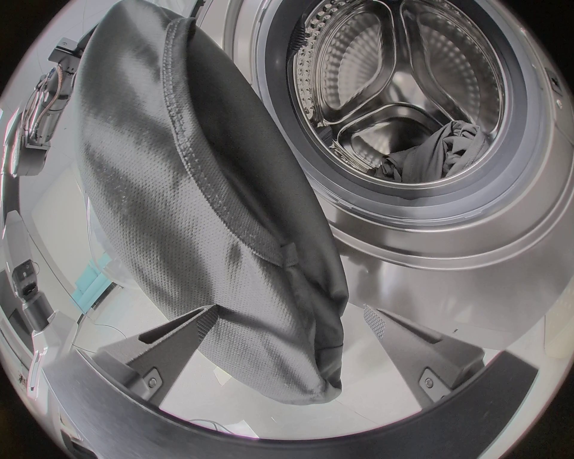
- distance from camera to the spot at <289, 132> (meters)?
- Estimated at 0.210 meters.
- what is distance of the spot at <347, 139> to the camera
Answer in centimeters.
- 42.6 centimeters from the camera.
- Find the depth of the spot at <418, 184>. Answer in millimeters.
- 186 millimeters, roughly.
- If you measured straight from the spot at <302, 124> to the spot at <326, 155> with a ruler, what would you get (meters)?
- I get 0.067 meters.
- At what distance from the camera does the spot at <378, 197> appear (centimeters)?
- 20.1 centimeters, roughly.
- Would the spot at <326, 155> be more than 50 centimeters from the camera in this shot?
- No
